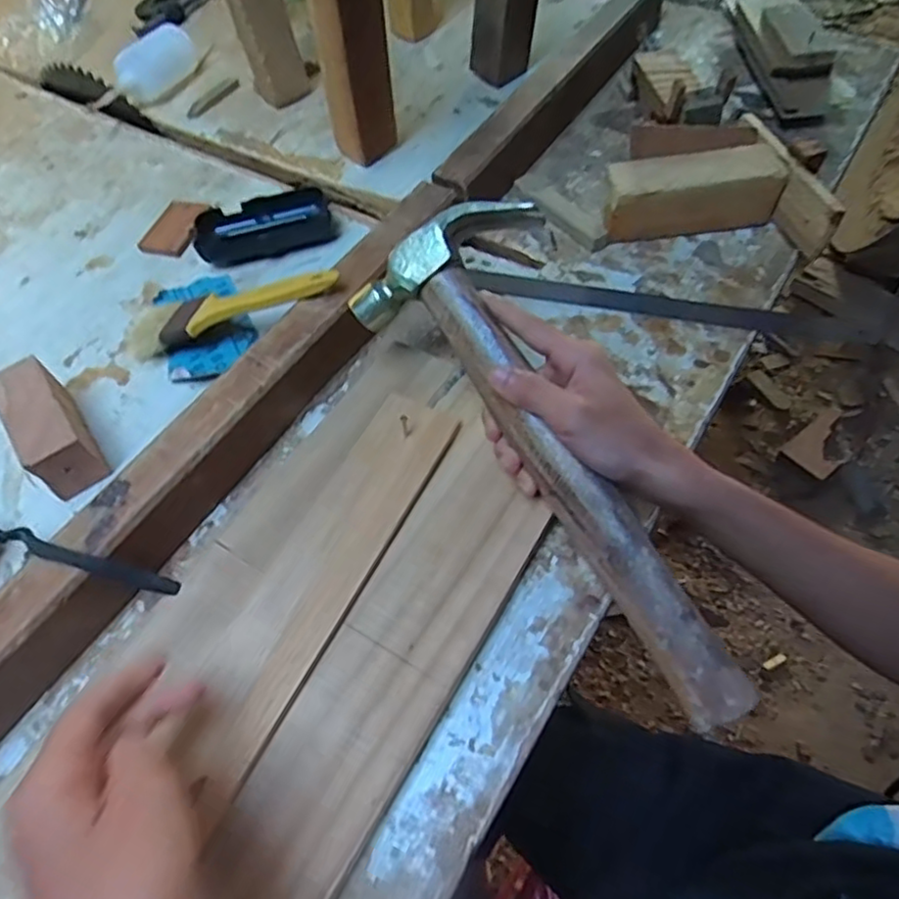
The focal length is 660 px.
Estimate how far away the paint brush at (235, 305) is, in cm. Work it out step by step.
Opposite edges: (130, 344), (335, 268)
Actual span parallel to the image plane ≈ 15.6 cm
Span in the image = √((335 − 130)² + (344 − 268)²) = 219 px
Depth = focal length × actual span ÷ span in the image = 660 × 15.6 ÷ 219 = 47.0 cm
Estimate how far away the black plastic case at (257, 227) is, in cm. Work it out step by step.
Opposite edges: (192, 244), (331, 213)
Actual span parallel to the image plane ≈ 12.0 cm
Span in the image = √((331 − 192)² + (244 − 213)²) = 142 px
Depth = focal length × actual span ÷ span in the image = 660 × 12.0 ÷ 142 = 55.8 cm
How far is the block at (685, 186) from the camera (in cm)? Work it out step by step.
Opposite edges: (606, 205), (787, 180)
Actual span parallel to the image plane ≈ 14.3 cm
Span in the image = √((787 − 606)² + (205 − 180)²) = 183 px
Depth = focal length × actual span ÷ span in the image = 660 × 14.3 ÷ 183 = 51.6 cm
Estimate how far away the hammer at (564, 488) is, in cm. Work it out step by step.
Opposite edges: (390, 251), (758, 698)
Actual span parallel to the image plane ≈ 32.0 cm
Span in the image = √((758 − 390)² + (698 − 251)²) = 579 px
Depth = focal length × actual span ÷ span in the image = 660 × 32.0 ÷ 579 = 36.5 cm
